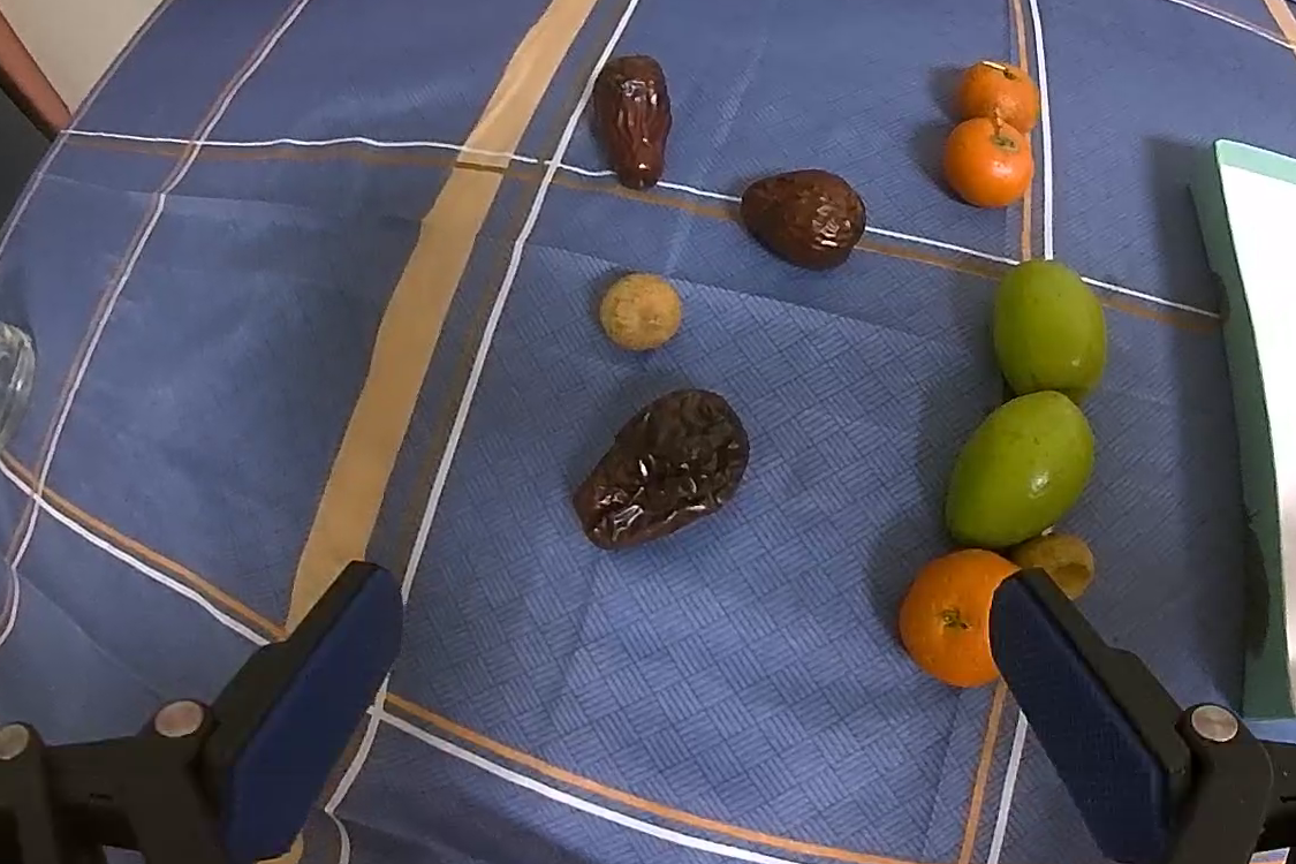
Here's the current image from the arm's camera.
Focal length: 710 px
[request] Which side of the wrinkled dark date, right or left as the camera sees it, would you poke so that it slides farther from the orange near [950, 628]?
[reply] right
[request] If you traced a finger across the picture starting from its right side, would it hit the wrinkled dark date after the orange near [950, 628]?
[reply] yes
